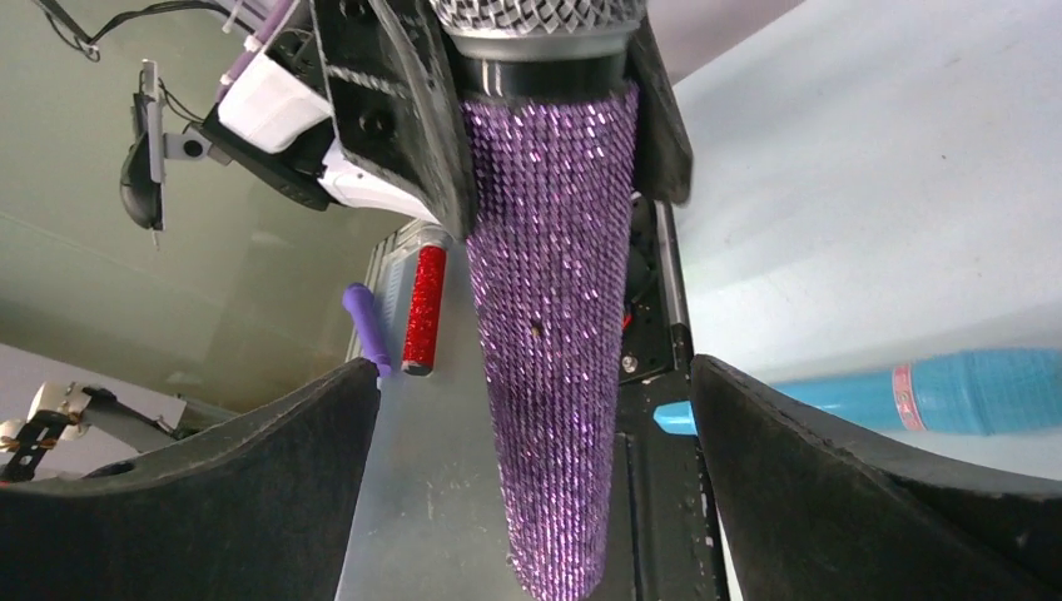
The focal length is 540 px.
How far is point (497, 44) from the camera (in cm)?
9.9
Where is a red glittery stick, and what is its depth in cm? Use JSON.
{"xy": [425, 307], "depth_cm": 69.7}
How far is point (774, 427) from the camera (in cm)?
9.6
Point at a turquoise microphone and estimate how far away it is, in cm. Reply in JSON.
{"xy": [958, 391], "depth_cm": 27.1}
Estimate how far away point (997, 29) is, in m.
0.385
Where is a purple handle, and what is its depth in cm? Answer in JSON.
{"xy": [550, 376], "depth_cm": 13.8}
